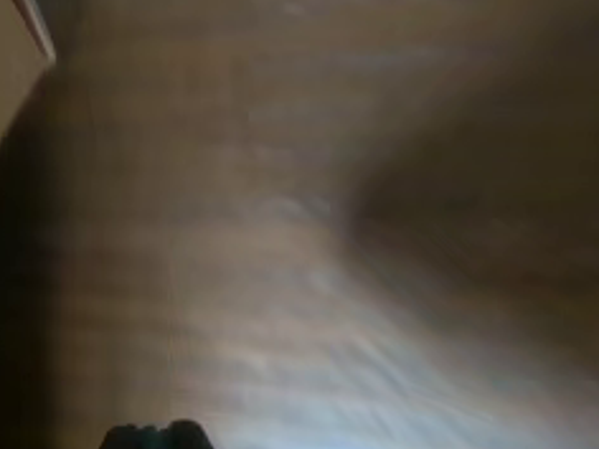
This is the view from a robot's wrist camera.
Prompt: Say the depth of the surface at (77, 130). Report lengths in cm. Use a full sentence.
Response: The camera sees the surface at (77, 130) at a depth of 14.4 cm.

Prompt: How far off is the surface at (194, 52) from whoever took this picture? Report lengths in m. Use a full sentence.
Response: The surface at (194, 52) has a depth from the camera of 0.136 m.

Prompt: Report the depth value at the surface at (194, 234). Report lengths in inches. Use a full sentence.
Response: The camera sees the surface at (194, 234) at a depth of 5.4 in.

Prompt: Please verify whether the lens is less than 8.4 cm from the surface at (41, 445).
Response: No.

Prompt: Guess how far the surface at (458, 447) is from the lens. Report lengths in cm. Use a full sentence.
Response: Seen from the camera, the surface at (458, 447) lies at a depth of 12.6 cm.

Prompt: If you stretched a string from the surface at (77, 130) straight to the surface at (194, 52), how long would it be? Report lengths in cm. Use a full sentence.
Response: The 3D distance between the surface at (77, 130) and the surface at (194, 52) comes to 2.6 cm.

